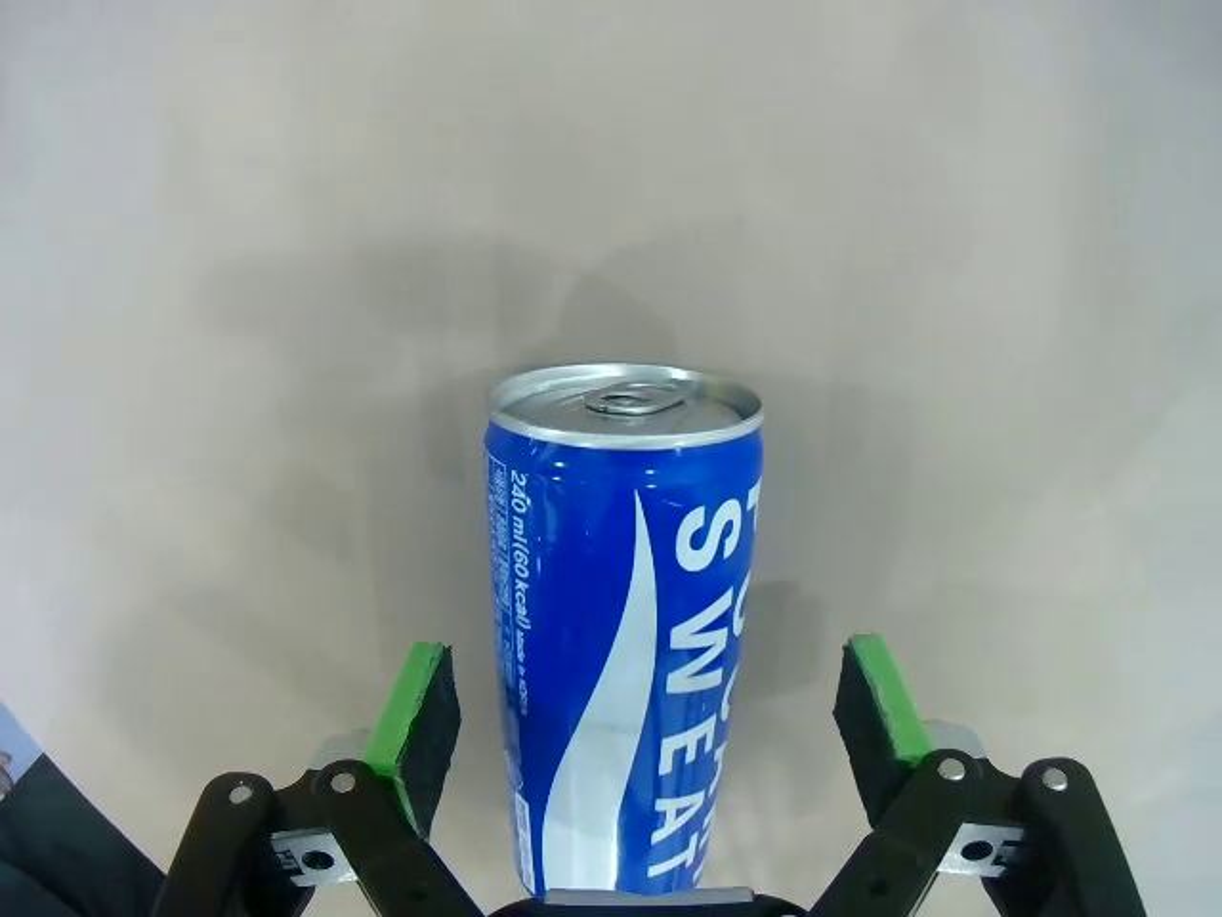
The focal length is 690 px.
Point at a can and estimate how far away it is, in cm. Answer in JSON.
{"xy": [621, 463], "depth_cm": 10.3}
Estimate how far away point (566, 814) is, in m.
0.127
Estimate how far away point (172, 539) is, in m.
0.176
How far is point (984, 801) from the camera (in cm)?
8.5
